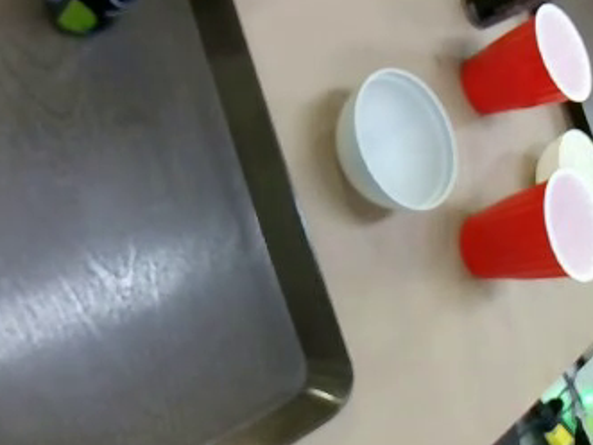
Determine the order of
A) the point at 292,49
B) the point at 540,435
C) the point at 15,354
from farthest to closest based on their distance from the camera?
the point at 540,435, the point at 292,49, the point at 15,354

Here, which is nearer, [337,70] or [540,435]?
[337,70]

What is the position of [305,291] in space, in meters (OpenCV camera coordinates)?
(0.006, 0.049, 0.457)

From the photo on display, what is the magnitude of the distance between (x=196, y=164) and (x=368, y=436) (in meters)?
0.248

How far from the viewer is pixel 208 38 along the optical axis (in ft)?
1.487

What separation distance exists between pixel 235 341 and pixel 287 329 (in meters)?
0.045

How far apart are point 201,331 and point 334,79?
0.245 m

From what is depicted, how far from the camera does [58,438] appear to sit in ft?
1.142

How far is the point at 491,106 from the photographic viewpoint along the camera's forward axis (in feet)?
2.081

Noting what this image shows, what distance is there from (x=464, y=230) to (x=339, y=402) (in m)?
0.230

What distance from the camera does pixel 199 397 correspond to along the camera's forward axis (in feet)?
1.354

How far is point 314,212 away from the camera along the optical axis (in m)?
0.502

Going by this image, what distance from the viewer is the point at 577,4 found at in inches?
33.53

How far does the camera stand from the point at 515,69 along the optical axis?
22.45 inches

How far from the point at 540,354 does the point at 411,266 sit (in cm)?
21.4

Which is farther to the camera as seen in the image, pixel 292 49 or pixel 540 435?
pixel 540 435

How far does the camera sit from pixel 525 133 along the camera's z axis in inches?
28.19

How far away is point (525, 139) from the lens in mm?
714

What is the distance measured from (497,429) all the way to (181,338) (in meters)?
0.337

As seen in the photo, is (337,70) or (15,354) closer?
(15,354)

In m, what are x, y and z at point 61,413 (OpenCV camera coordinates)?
(-0.138, 0.111, 0.353)

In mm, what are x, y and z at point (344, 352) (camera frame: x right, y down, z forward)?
(33, 92, 454)

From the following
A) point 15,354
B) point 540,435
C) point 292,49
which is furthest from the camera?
point 540,435
